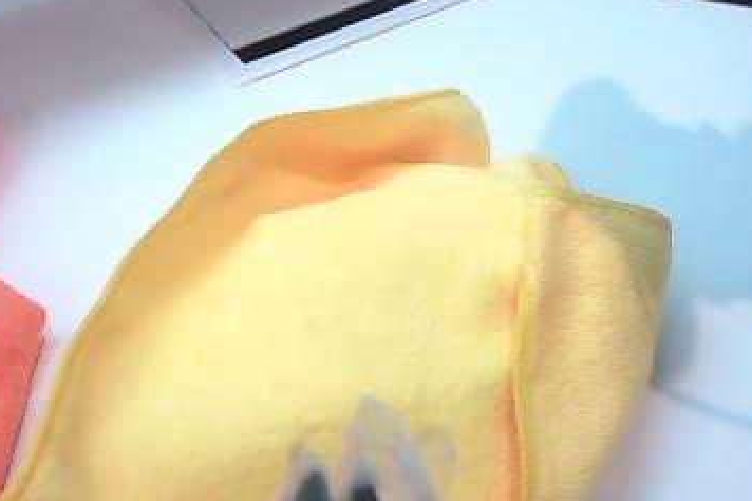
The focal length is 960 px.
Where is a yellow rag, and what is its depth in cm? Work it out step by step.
Pixel: (351, 256)
Edge pixels: (131, 250), (574, 500)
Apparent span = √((574 - 131)² + (500 - 250)²) = 509 px
Actual span ≈ 17.1 cm
Distance from the camera = focal length · actual span / apparent span = 960 · 17.1 / 509 = 32.3 cm
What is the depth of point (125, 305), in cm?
32.5
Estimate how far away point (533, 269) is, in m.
0.334
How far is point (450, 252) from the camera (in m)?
0.341
